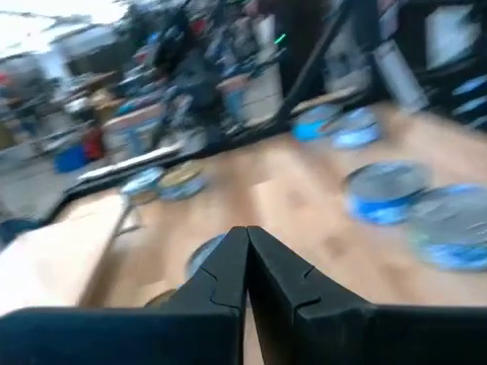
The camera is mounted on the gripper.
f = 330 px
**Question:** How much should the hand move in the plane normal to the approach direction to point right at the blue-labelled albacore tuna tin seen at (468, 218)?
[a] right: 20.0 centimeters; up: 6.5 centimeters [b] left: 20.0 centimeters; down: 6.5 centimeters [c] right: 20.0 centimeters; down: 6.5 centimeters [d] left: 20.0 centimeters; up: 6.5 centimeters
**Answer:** c

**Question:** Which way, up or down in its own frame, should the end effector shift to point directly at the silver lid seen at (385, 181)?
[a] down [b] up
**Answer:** a

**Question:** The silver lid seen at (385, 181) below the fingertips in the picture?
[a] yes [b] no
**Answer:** b

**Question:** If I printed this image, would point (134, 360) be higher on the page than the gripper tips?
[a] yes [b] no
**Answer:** b

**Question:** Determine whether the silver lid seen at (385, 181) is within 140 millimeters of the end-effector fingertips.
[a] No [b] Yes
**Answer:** a

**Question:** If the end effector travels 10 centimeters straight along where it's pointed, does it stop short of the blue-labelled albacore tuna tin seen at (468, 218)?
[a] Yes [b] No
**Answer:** a

